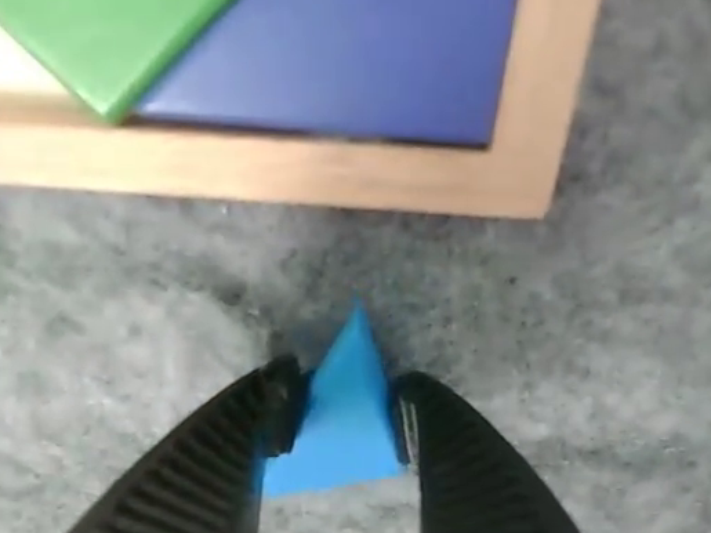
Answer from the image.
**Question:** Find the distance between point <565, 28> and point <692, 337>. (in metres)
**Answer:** roughly 0.063 m

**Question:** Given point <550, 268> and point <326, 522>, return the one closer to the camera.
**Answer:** point <550, 268>

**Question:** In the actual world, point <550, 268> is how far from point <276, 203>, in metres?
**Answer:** roughly 0.047 m

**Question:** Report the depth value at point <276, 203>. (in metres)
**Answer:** roughly 0.102 m

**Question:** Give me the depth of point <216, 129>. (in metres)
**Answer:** roughly 0.092 m

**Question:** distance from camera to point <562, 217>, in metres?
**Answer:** roughly 0.102 m

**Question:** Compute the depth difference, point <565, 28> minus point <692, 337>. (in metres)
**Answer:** roughly -0.031 m

